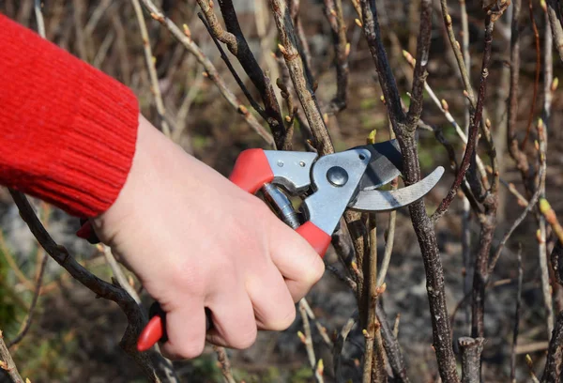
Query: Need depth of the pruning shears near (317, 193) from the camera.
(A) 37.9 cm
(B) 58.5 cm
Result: B
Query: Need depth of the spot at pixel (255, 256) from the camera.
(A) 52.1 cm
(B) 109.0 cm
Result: A
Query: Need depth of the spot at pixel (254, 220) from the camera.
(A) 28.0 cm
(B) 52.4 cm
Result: B
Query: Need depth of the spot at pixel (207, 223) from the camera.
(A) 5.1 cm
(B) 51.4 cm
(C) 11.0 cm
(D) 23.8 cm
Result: B
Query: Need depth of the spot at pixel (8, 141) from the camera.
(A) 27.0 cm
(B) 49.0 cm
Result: B
